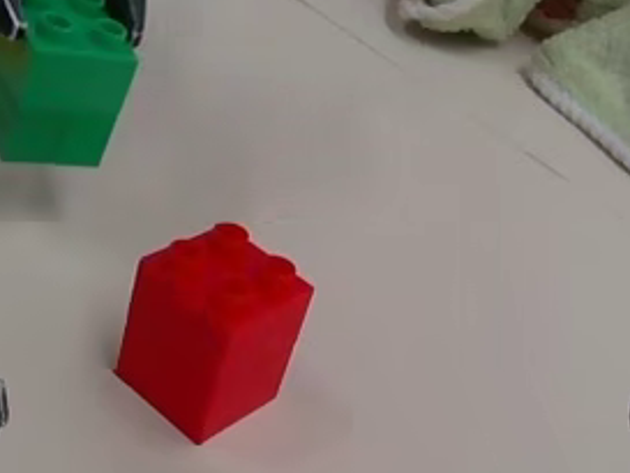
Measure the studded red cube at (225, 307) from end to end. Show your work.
True size: about 4.8 cm
Edges: (147, 401), (270, 255)
Size in pixels = sqrt((270 - 147)^2 + (401 - 255)^2) = 191 px
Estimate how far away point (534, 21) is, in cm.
56.0
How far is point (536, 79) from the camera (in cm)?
49.2
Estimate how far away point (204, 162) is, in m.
0.329
